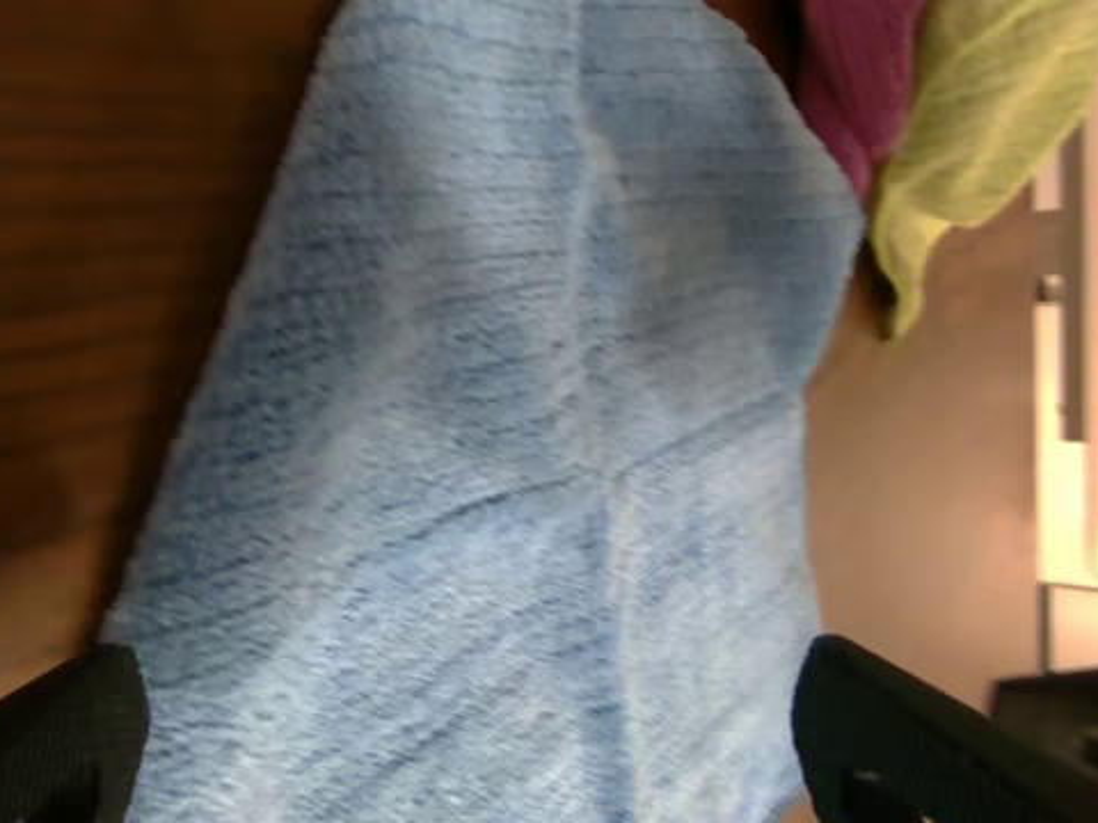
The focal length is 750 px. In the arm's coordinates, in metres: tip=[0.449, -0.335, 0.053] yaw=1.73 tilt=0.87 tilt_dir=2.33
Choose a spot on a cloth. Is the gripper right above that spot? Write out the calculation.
Cloth: at (463, 613)
Where the gripper would land: (234, 592)
Gap right in the picture ~ 0.059 m
Gap up in the picture ~ -0.016 m
Picture right, in the arm's axes = (cos(yaw), sin(yaw)) = (cos(1.73), sin(1.73)) = (-0.159, 0.987)
Picture up, in the arm's axes = (-sin(yaw), cos(yaw)) = (-0.987, -0.159)
Move = gap right * picture right + gap up * picture up = 0.059 * (-0.159, 0.987) + (-0.016) * (-0.987, -0.159) = (0.006, 0.061) m
Target = tip + move = (0.449, -0.335) + (0.006, 0.061) = (0.455, -0.274) m
Length of the move = sqrt(0.006**2 + 0.061**2) = 0.061 m
Lined up (within 0.02 m)? 0.061 >= 0.02, so no
